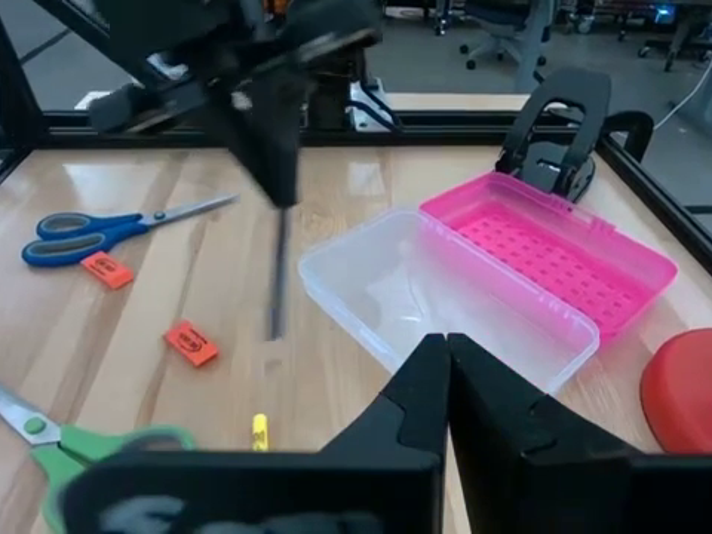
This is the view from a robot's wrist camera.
Q: Which is more near to the fingers, the green-handled scissors seen at column 70, row 447 or the yellow marker?
Options: the yellow marker | the green-handled scissors
A: the yellow marker
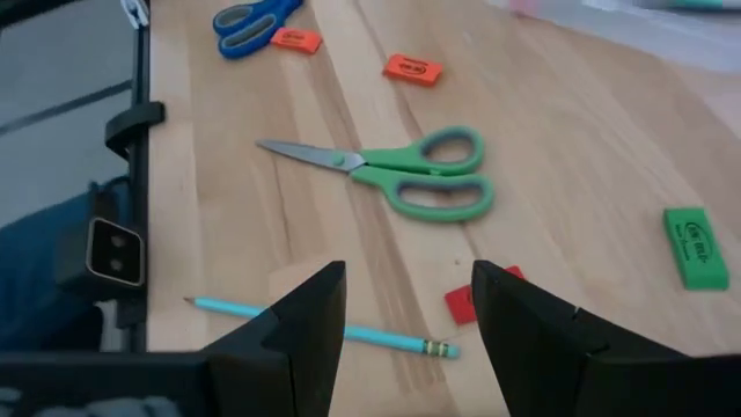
Q: Which is more near to the fingers, the teal pen seen at column 418, row 345 or the green eraser seen at column 701, row 264?
Options: the teal pen | the green eraser
A: the teal pen
